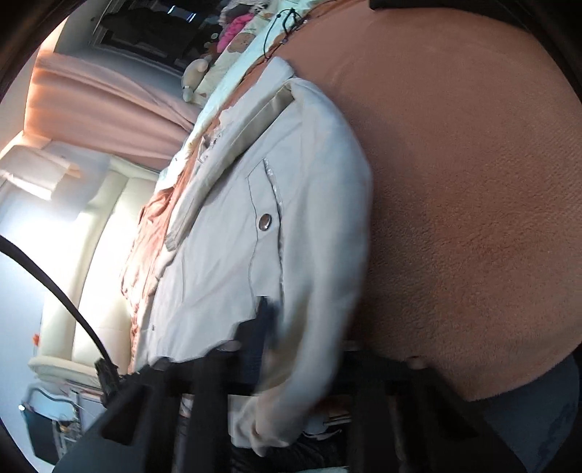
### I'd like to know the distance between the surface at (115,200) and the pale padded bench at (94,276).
~51.9 centimeters

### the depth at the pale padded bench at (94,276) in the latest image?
~88.9 centimeters

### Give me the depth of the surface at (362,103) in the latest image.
~15.2 centimeters

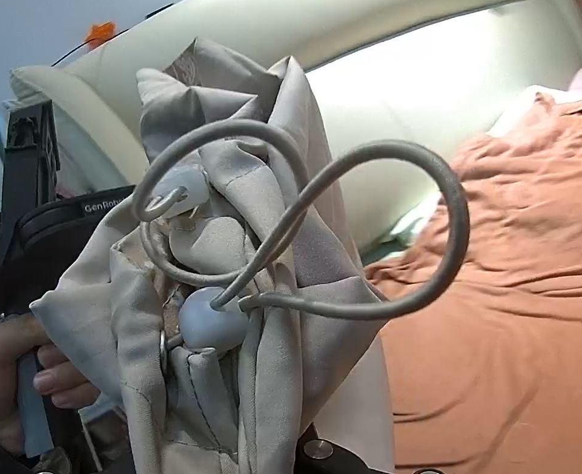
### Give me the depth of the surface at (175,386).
~7.5 centimeters

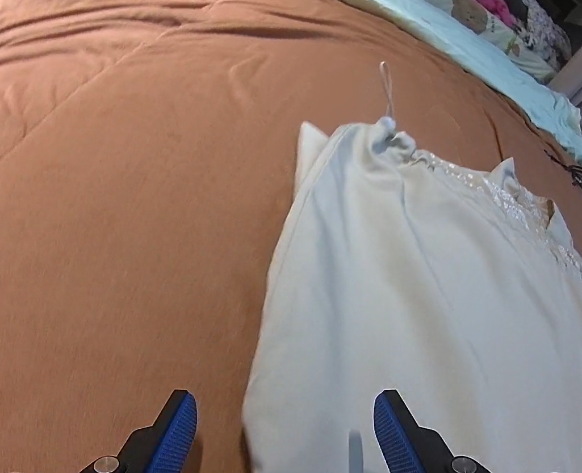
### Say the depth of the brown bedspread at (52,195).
~17.1 centimeters

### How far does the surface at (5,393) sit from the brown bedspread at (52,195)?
~11.6 centimeters

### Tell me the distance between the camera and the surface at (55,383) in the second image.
~16.1 centimeters

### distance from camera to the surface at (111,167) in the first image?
~121.6 centimeters

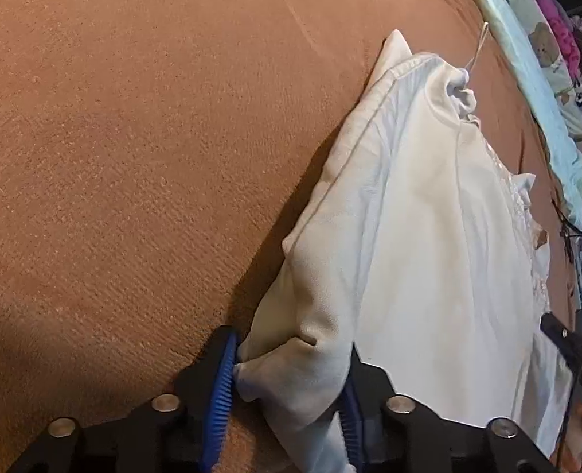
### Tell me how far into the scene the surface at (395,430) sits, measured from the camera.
~6.9 centimeters

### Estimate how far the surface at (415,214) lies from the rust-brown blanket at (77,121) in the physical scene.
~16.6 centimeters

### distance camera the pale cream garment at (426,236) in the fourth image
~18.3 centimeters

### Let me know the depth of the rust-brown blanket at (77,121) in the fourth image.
~9.0 centimeters

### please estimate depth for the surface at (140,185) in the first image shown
~130.4 centimeters

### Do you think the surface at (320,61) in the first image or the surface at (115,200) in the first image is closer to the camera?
the surface at (320,61) in the first image

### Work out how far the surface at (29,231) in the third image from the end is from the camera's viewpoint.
~14.4 centimeters

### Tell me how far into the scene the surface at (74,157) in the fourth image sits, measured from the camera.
~8.9 centimeters

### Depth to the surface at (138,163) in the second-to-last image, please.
~20.7 centimeters

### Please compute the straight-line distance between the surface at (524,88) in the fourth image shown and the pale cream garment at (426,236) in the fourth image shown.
~84.0 centimeters

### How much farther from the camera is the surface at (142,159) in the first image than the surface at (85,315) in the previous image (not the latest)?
129.0 centimeters

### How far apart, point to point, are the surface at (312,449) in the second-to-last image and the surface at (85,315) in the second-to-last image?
~12.0 centimeters

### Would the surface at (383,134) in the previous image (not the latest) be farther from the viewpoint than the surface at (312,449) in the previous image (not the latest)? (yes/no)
yes

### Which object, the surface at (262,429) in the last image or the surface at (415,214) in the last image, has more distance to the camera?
the surface at (415,214) in the last image

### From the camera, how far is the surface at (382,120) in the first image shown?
~13.2 centimeters

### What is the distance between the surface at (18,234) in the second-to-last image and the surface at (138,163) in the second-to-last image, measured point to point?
~8.7 centimeters

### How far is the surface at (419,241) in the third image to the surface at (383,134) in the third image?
~10.5 centimeters

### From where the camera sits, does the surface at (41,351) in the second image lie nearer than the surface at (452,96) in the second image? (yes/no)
yes

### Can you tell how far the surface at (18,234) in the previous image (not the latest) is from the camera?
~14.9 centimeters

